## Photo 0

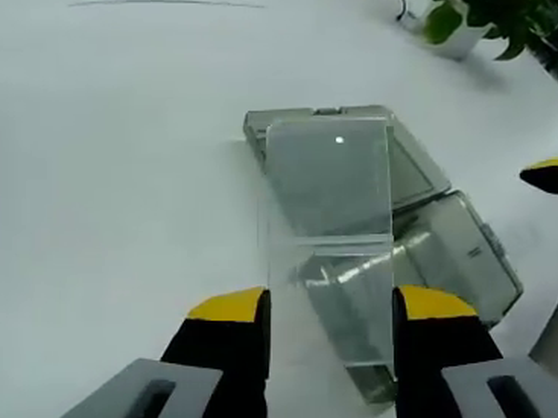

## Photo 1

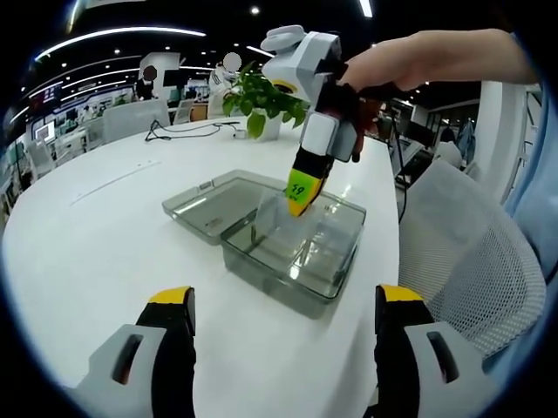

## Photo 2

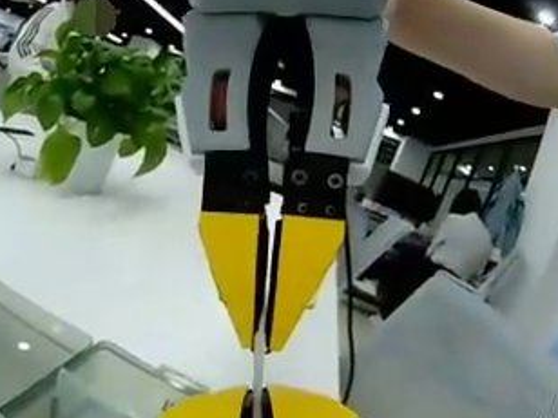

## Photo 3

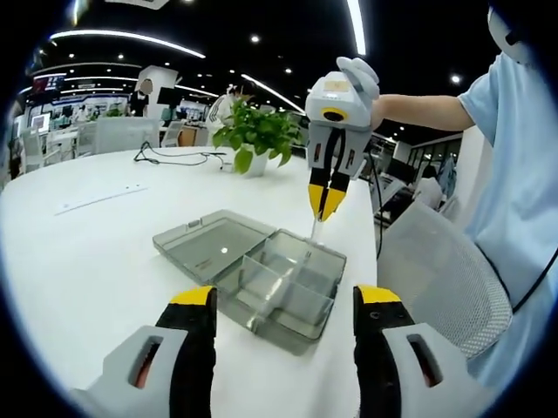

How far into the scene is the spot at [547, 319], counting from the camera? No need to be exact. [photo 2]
63 in

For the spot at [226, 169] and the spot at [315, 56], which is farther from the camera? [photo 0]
the spot at [315, 56]

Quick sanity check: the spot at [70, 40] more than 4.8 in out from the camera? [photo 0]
yes

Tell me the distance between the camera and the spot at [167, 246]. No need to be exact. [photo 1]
8 in

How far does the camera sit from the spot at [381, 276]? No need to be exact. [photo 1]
8 in

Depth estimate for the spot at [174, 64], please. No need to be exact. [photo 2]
26 in

